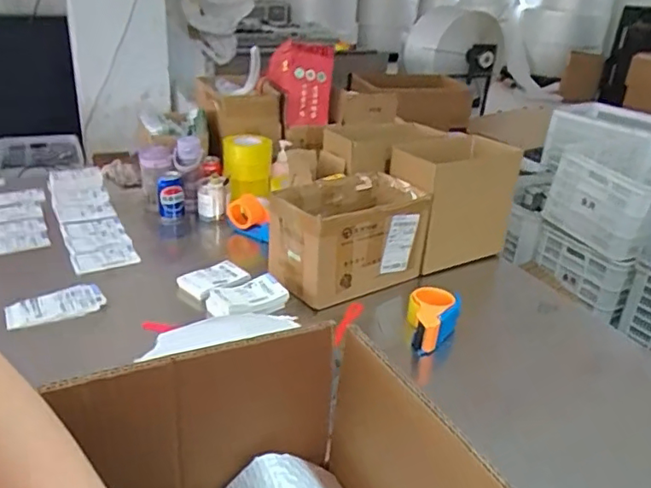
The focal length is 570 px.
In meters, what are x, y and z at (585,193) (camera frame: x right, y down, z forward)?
(0.927, -0.181, 2.056)

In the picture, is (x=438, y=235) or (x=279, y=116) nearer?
(x=438, y=235)

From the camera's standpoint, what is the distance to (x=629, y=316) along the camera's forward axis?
2083mm

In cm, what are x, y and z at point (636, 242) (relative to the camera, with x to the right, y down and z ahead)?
(107.5, -0.5, 199.9)

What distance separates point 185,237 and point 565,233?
146.5 cm

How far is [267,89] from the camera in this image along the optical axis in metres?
1.49

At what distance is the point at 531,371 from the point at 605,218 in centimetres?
109.8

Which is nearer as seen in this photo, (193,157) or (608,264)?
(193,157)

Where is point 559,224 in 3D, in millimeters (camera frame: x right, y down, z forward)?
(885, -73, 2182)

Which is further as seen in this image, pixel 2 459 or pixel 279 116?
pixel 279 116

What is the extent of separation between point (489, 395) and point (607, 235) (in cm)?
116.5

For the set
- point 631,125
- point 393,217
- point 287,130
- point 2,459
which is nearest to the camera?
point 2,459

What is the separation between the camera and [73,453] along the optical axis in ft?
0.97

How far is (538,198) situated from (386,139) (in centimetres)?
157.3

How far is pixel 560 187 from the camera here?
220.2 centimetres

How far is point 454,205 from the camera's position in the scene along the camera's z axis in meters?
1.17

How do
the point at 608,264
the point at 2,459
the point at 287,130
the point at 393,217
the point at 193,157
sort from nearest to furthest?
the point at 2,459, the point at 393,217, the point at 193,157, the point at 287,130, the point at 608,264

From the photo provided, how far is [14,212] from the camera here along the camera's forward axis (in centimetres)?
130.6

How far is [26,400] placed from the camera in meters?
0.29

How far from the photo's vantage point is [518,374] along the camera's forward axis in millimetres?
1149

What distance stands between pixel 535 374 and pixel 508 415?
9.9 cm

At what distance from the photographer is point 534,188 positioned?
8.504ft

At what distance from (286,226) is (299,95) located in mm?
561
